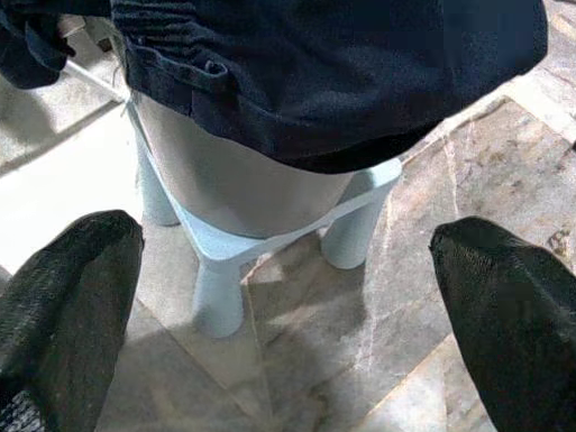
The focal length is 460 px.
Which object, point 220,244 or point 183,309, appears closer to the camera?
point 220,244

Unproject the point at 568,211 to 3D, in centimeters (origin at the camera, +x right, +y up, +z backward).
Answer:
(57.7, 0.9, -94.6)

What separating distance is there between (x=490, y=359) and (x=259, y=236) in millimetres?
435

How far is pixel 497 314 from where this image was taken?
0.076 metres

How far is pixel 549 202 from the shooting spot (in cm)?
94.9

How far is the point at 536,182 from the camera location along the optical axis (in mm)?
968

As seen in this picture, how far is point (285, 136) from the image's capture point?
22.2 cm

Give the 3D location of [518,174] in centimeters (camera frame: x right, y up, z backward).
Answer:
(48.4, 8.7, -97.0)

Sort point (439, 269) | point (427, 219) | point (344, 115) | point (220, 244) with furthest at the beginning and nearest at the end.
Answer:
point (427, 219), point (220, 244), point (344, 115), point (439, 269)

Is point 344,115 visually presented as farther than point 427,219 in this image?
No

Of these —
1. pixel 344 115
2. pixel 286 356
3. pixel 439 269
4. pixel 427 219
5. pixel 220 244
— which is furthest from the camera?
pixel 427 219

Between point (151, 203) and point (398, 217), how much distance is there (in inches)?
17.88

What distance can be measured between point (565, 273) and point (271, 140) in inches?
6.74

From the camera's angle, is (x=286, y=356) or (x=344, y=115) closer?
(x=344, y=115)

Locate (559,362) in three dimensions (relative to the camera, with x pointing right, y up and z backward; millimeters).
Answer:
(37, -20, -62)

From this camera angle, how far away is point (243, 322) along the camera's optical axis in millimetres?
748

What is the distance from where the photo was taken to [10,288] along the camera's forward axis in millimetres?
65

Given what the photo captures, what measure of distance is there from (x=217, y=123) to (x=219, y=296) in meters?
0.434

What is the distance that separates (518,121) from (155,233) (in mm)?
825

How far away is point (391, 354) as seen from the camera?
2.486 ft

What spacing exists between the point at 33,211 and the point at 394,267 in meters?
0.642

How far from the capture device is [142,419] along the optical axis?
0.669 meters

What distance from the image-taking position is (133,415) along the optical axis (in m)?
0.669
